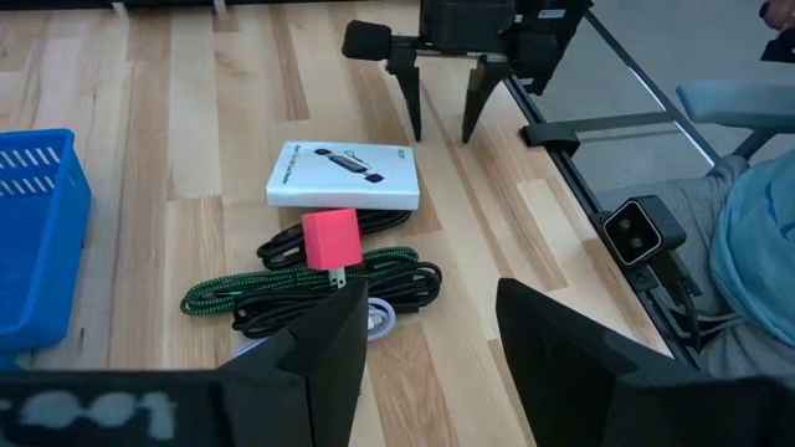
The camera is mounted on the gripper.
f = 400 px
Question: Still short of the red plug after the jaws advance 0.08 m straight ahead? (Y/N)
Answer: Y

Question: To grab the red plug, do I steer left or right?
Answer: left

